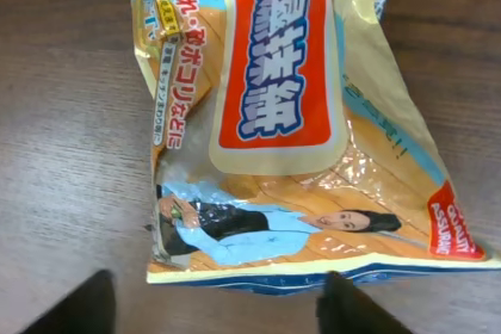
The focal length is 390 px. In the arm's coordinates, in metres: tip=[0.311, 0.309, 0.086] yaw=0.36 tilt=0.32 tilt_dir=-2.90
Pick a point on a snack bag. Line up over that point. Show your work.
Snack bag: pixel (305, 192)
Going straight down, the gripper lands at: (249, 221)
Error right in the picture ≈ 0.017 m
Error up in the picture ≈ 0.014 m
Picture right, in the arm's axes = (cos(yaw), sin(yaw)) = (cos(0.36), sin(0.36)) = (0.936, 0.352)
Picture up, in the arm's axes = (-sin(yaw), cos(yaw)) = (-0.352, 0.936)
Move = error right · picture right + error up · picture up = 0.017 · (0.936, 0.352) + 0.014 · (-0.352, 0.936) = (0.011, 0.019) m
Goal = tip + move = (0.311, 0.309) + (0.011, 0.019) = (0.322, 0.328) m
Distance to move = √(0.011² + 0.019²) = 0.022 m
Lined up already (within 0.02 m)? 0.022 ≥ 0.02, so no
